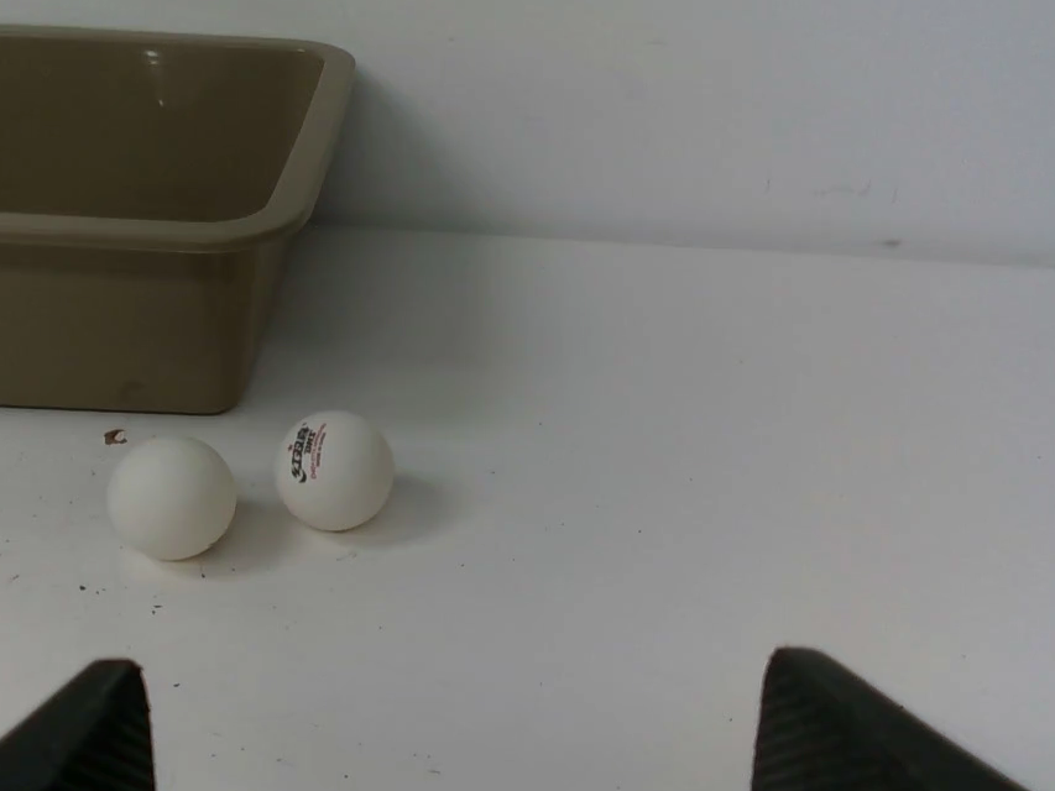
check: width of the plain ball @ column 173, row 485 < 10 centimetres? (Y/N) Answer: Y
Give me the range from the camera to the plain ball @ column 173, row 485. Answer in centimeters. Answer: About 35.1 centimetres from the camera.
